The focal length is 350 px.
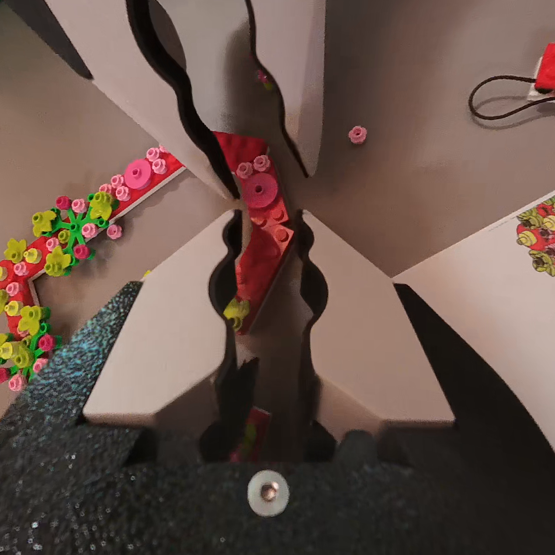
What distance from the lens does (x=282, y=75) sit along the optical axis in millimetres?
102

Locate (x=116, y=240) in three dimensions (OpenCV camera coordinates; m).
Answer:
(-0.087, -0.021, 0.183)

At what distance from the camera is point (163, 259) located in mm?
173

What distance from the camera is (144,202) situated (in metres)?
0.181

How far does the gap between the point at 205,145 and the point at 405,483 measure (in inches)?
4.32

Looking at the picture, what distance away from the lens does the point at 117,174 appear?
0.621 feet

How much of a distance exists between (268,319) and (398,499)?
0.103 metres

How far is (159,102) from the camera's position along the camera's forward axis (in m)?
0.107

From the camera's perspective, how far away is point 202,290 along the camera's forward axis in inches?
3.60

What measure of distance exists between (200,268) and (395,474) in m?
0.066

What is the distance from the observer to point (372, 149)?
14.9 centimetres

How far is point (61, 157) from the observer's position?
0.670 feet

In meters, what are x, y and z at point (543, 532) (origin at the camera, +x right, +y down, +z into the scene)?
(0.037, 0.035, 0.054)

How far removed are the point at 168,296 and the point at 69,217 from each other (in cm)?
13.4

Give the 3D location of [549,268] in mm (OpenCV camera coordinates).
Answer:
(92, -4, 124)

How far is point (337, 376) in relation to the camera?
0.073 meters

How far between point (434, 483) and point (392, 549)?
11 mm
